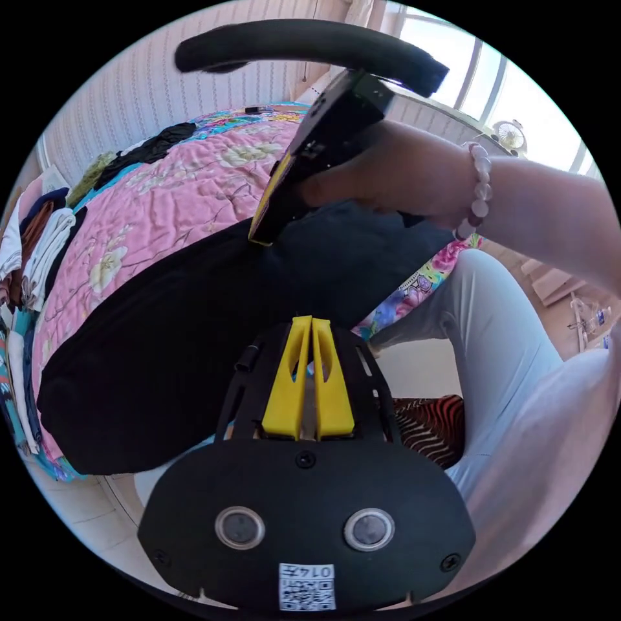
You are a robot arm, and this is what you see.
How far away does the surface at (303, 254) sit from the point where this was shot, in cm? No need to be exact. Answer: 23 cm.
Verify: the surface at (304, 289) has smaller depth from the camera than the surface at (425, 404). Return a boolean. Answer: True
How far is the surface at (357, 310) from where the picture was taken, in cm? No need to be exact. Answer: 23 cm.
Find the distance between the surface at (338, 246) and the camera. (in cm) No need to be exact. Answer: 24 cm.
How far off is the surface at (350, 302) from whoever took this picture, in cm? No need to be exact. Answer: 23 cm.
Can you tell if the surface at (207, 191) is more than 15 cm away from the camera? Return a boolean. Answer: True
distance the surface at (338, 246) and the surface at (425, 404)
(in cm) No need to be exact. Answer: 33 cm.
